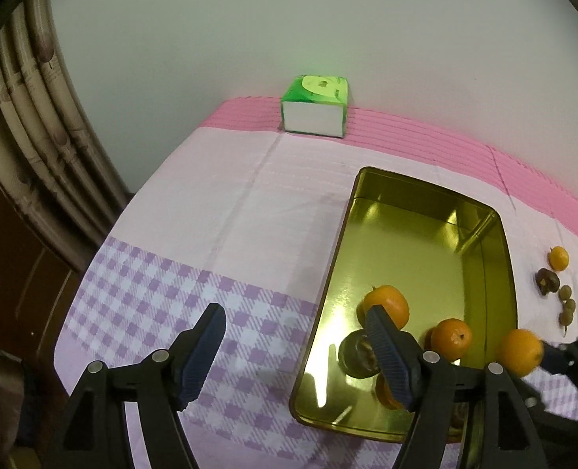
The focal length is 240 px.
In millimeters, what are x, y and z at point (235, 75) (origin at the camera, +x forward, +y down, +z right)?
(422, -335, -114)

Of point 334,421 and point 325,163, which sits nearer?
point 334,421

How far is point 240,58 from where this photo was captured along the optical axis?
38.7 centimetres

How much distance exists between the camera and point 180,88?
0.470 meters

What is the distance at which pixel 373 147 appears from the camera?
0.337m

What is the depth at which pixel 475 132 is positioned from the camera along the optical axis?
0.349m

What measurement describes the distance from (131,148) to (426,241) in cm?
89.4

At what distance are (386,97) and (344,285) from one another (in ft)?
1.224

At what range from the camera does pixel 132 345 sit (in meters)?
0.181

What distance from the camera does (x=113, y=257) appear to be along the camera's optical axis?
238 millimetres

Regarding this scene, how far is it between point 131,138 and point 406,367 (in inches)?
35.04

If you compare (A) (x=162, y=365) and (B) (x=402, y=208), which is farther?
(B) (x=402, y=208)

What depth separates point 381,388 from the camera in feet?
0.514

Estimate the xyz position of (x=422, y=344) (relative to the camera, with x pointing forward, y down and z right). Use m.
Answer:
(0.174, 0.096, 0.117)

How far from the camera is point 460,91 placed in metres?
0.304

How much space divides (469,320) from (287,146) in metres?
0.319

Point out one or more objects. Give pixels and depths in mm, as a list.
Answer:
- tablecloth (222, 212): 267 mm

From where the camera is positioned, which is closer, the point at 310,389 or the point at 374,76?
the point at 310,389
